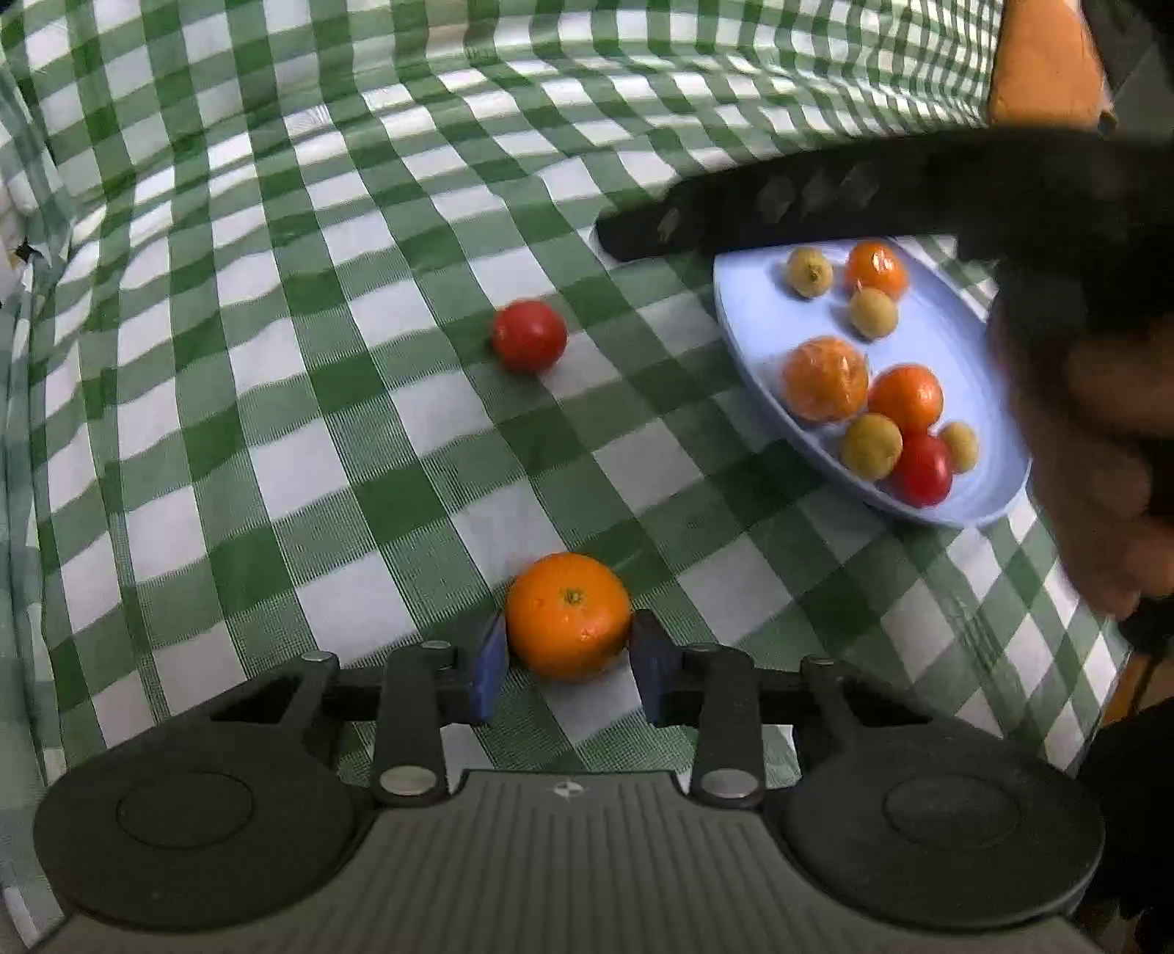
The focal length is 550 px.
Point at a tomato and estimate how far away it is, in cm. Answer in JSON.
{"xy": [529, 335], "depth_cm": 21.1}
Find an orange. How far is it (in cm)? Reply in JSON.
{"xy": [569, 615], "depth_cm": 13.8}
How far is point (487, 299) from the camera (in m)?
0.240
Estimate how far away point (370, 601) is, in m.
0.171
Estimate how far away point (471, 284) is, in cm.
24.2
